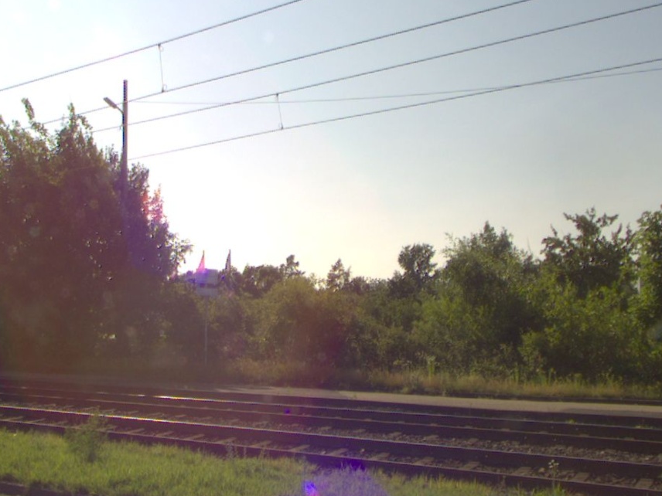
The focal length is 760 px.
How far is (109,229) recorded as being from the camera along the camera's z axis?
1132 inches

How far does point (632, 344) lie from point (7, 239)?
24358 mm

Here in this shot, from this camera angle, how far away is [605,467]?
9.31 metres

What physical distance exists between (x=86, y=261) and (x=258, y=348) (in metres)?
9.54

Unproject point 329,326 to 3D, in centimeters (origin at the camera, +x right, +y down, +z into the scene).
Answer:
(-12, 252, 2537)

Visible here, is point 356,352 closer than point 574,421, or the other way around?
point 574,421

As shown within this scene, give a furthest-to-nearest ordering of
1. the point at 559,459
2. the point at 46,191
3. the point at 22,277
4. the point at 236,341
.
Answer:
the point at 22,277, the point at 46,191, the point at 236,341, the point at 559,459

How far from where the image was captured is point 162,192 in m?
31.8

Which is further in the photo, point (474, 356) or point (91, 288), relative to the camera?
point (91, 288)

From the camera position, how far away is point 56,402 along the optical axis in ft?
55.7

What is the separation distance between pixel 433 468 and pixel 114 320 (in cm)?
2240

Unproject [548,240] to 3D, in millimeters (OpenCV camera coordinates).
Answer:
(10727, -248, 39774)

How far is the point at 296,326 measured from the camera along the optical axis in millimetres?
26445

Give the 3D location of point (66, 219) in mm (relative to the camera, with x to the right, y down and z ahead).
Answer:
(-10152, -1101, 28293)

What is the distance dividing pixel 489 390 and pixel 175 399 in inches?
338

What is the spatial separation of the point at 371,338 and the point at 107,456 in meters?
16.3

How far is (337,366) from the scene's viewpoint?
23.9 m

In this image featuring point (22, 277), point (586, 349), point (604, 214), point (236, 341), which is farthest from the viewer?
point (604, 214)

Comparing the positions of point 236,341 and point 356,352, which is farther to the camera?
point 236,341

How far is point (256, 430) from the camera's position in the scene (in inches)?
464

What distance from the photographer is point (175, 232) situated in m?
29.8

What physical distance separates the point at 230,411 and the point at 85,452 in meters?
7.41

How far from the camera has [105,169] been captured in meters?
31.1
